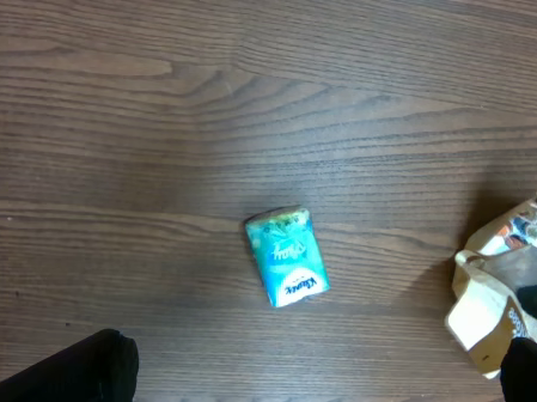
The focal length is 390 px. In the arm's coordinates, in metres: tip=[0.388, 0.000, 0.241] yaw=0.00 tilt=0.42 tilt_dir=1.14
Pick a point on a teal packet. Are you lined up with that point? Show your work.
Teal packet: at (281, 235)
Where the gripper would land: (263, 239)
Gap right in the image ≈ 0.014 m
Gap up in the image ≈ 0.004 m
Image right, in the arm's axes = (cos(yaw), sin(yaw)) = (cos(0.00), sin(0.00)) = (1.000, 0.000)
Image up, in the arm's axes = (-sin(yaw), cos(yaw)) = (0.000, 1.000)
Move = gap right × image right + gap up × image up = 0.014 × (1.000, 0.000) + 0.004 × (0.000, 1.000) = (0.014, 0.004) m
Goal = tip + move = (0.388, 0.000) + (0.014, 0.004) = (0.402, 0.004) m
Distance to move = √(0.014² + 0.004²) = 0.015 m
Lined up (within 0.02 m)? 0.015 < 0.02, so yes
